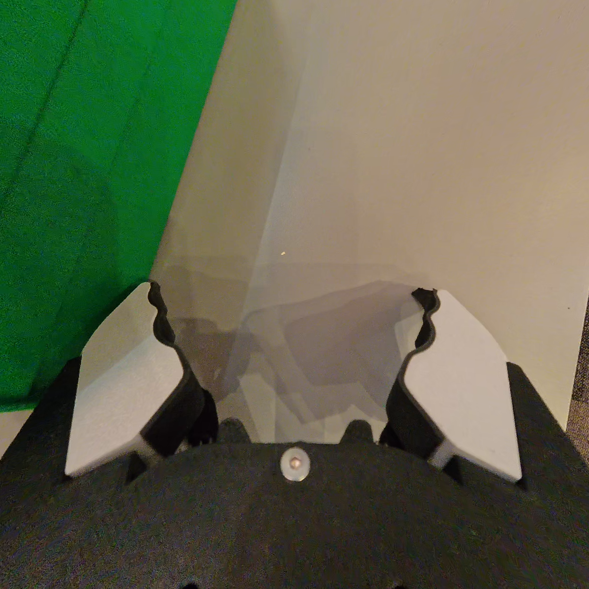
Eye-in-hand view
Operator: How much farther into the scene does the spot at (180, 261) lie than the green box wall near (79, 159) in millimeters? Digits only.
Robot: 59
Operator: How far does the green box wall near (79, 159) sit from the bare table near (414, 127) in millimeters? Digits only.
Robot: 165
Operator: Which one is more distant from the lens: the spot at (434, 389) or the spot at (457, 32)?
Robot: spot at (457, 32)
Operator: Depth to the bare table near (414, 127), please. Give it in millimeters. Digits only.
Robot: 147
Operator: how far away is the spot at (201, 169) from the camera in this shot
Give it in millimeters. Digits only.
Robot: 141
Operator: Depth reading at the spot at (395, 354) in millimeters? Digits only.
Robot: 131
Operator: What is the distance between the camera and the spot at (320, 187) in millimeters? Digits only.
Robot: 141
